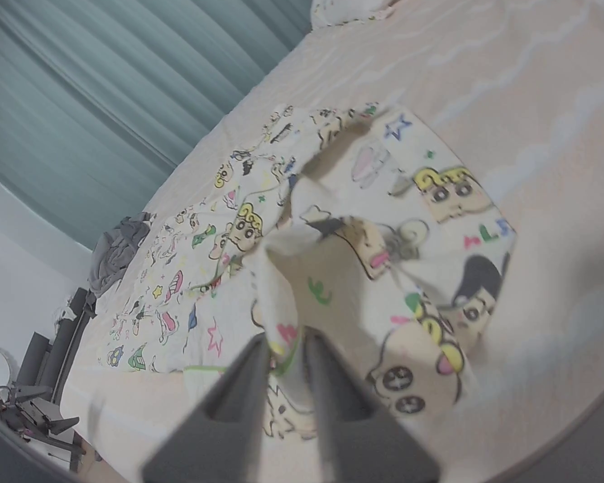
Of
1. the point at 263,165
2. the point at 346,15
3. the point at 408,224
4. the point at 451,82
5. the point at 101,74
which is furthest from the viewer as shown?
the point at 101,74

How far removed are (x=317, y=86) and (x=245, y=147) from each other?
0.183 m

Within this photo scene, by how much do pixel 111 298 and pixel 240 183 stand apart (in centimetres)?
70.8

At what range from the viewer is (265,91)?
70.1 centimetres

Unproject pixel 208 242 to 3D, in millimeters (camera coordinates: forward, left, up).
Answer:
(285, 119, -3)

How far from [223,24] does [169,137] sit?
0.855 m

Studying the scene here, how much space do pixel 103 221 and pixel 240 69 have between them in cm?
186.8

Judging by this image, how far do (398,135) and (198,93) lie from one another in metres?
1.586

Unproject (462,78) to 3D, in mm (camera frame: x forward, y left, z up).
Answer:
(149, -141, 133)

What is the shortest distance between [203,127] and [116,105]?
675mm

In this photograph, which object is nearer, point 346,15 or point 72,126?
point 346,15

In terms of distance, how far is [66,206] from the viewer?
1.588m

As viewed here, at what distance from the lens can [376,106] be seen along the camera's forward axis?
0.558 ft

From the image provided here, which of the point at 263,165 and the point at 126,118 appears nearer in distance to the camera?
the point at 263,165

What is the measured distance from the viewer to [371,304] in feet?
0.316

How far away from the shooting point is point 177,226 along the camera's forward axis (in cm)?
43.9

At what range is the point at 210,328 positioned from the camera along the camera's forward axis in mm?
162

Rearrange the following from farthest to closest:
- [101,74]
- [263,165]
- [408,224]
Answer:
[101,74], [263,165], [408,224]

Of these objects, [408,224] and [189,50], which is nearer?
[408,224]

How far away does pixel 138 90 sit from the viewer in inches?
44.73

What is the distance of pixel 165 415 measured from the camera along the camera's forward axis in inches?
7.03

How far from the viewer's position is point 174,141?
4.739ft

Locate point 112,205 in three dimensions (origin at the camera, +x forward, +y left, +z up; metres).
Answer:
(1.685, 1.683, 0.276)
